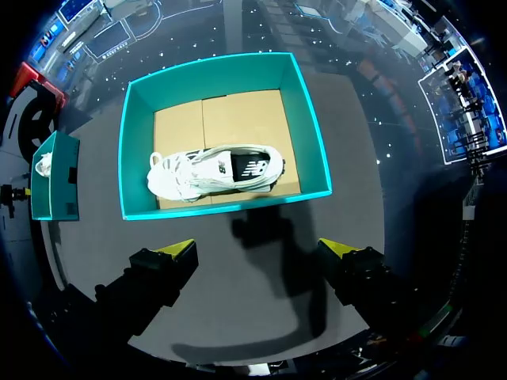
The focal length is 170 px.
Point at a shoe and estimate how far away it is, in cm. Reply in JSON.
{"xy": [185, 176], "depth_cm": 28.7}
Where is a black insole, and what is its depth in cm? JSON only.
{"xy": [249, 166], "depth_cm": 34.1}
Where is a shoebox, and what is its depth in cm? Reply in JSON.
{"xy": [238, 98], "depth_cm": 39.7}
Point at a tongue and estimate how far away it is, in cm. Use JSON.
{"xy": [217, 166], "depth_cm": 27.5}
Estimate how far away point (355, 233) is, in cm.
39.7
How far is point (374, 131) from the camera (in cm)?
43.5
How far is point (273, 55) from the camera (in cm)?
27.8
